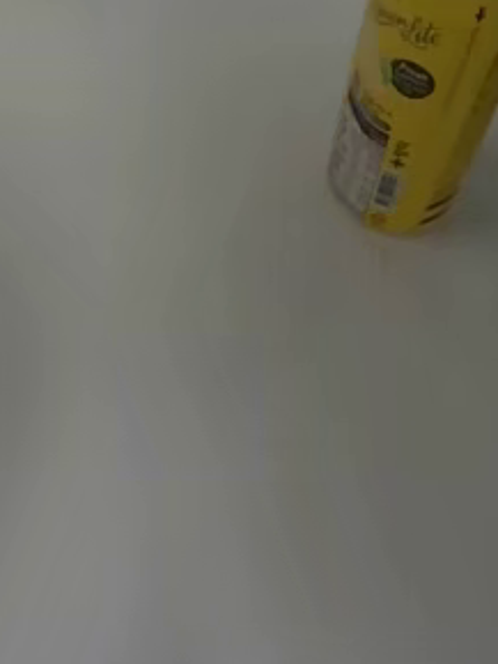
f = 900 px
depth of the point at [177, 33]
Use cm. 48.2
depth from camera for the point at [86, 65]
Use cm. 47.0
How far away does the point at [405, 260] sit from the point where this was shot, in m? 0.432
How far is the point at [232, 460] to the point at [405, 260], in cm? 12.6
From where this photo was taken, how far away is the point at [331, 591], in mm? 374
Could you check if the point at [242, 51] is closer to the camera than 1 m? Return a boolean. true
